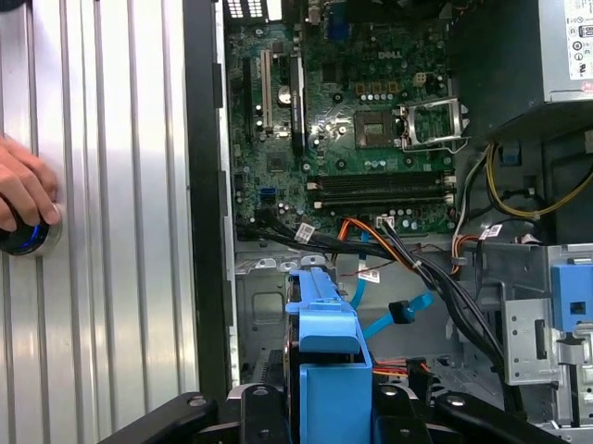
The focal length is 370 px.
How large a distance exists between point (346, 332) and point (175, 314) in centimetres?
35.6

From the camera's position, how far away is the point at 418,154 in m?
0.407

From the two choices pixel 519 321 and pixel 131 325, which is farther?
pixel 131 325

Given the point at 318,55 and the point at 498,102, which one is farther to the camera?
the point at 318,55

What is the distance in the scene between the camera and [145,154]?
1.405 ft

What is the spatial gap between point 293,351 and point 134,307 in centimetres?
36.1

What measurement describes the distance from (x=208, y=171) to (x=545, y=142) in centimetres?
37.8

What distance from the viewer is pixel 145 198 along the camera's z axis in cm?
42.7

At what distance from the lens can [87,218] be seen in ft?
1.400

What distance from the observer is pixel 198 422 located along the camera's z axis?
0.332ft

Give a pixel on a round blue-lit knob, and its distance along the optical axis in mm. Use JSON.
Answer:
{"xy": [27, 237], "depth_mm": 393}

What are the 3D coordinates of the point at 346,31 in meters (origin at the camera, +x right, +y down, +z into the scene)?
(0.058, -0.215, 0.402)

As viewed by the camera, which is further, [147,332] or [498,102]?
[147,332]

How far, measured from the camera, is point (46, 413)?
423mm

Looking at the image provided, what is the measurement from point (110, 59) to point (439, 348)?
512mm

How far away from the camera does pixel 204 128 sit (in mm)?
251

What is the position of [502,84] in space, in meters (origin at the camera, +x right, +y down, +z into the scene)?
(0.182, -0.124, 0.318)

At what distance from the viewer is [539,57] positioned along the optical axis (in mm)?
269
